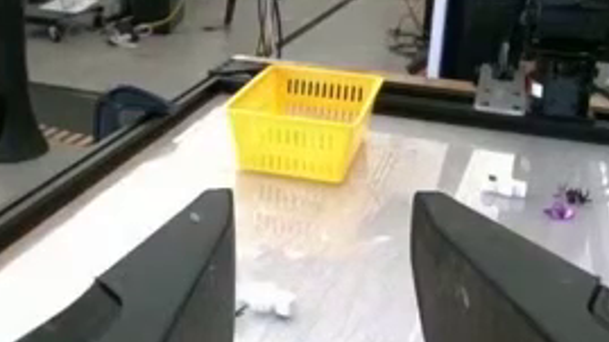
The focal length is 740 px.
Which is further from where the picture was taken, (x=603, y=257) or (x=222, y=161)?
(x=222, y=161)

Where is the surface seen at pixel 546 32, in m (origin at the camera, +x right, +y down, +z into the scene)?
(0.232, -0.134, 0.710)

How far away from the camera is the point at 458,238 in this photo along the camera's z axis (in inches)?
3.57

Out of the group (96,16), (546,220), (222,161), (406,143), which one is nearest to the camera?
(546,220)

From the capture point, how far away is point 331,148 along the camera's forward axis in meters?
0.590

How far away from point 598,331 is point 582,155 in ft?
2.215

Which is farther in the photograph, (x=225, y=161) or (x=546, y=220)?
(x=225, y=161)

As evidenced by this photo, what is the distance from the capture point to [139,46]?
421.3 centimetres

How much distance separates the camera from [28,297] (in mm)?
428

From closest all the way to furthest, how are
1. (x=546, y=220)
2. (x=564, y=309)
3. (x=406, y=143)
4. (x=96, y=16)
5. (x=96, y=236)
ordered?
(x=564, y=309) < (x=96, y=236) < (x=546, y=220) < (x=406, y=143) < (x=96, y=16)

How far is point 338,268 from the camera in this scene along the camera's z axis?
48.2 cm

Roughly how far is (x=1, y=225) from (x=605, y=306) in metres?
0.473

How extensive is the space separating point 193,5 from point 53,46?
129.5 centimetres

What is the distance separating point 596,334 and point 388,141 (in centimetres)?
63.8

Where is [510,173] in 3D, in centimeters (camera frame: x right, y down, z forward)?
(17.7, 0.0, 64.8)

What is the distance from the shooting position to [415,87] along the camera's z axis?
32.88 inches

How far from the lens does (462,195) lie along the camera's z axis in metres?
0.595

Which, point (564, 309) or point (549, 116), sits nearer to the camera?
point (564, 309)

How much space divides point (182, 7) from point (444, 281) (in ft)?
16.618

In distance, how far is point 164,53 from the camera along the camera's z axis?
412.9 cm

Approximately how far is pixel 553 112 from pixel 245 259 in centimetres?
40.8

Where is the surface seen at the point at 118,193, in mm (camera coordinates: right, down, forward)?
(-144, 17, 563)

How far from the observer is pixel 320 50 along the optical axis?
3.911 m
